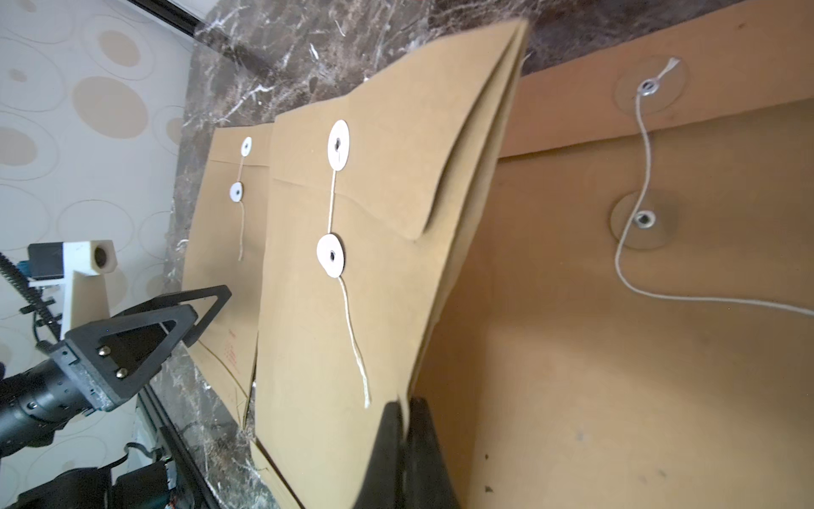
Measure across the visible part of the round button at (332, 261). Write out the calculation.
True span ≈ 2.5 cm
Endpoints: (324, 235), (338, 277)
Apparent span = √((338 - 324)² + (277 - 235)²) = 44 px
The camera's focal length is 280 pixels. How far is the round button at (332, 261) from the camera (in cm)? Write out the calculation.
Depth = focal length · true span / apparent span = 280 · 2.5 / 44 = 15.9 cm
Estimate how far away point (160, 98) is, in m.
0.619
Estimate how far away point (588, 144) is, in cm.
14.0
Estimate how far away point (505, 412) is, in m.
0.155
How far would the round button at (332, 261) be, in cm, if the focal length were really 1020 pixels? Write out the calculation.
Depth = focal length · true span / apparent span = 1020 · 2.5 / 44 = 58.0 cm
